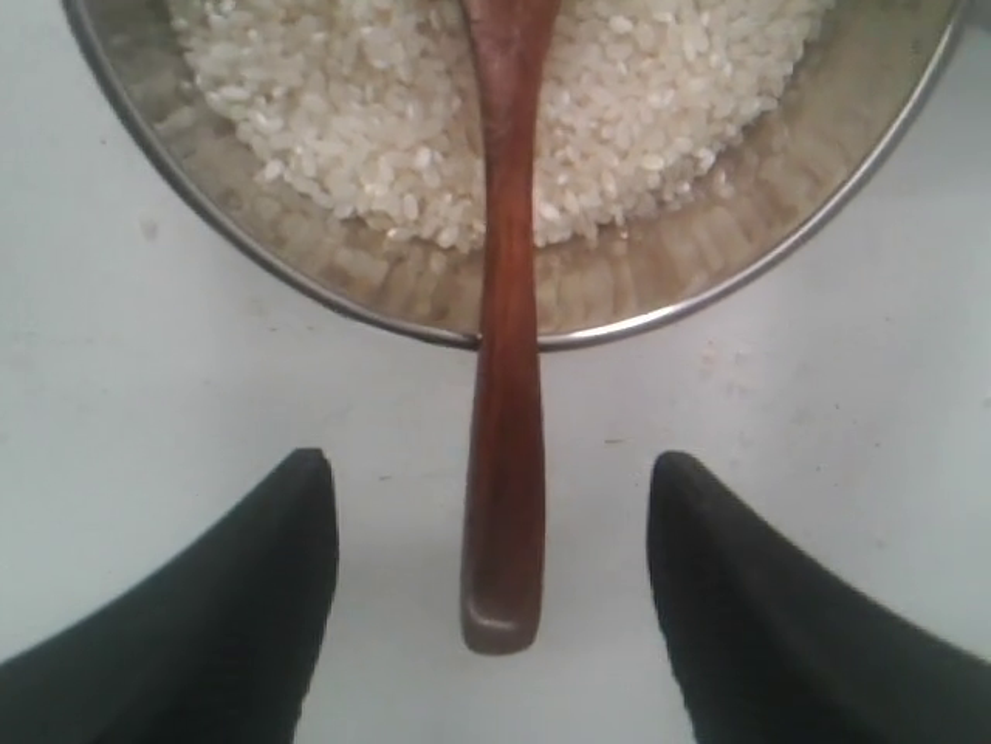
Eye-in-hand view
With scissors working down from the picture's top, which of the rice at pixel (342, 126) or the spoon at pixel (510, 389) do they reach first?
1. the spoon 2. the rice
2.

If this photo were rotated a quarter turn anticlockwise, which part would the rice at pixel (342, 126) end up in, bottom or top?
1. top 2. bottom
2.

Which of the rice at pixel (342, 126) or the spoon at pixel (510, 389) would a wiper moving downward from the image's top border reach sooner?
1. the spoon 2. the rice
2.

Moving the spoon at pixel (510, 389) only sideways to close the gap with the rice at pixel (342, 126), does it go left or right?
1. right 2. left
2.

